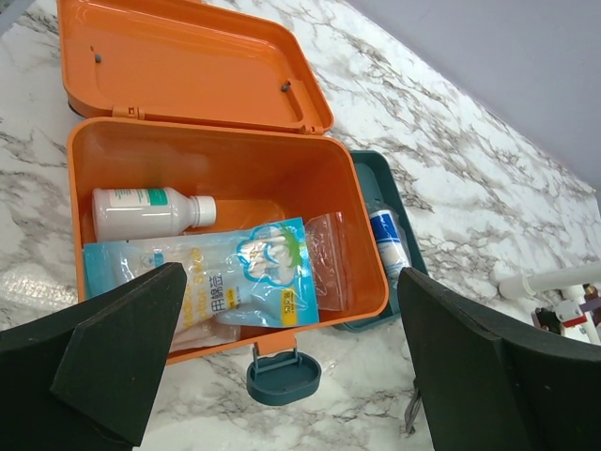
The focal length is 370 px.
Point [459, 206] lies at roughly 60 centimeters from the camera.
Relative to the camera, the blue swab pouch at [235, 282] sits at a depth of 30 centimeters.
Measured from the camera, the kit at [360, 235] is 32 centimeters away.
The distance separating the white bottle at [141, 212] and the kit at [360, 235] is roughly 18 centimeters.
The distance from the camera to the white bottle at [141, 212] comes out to 30 centimeters.
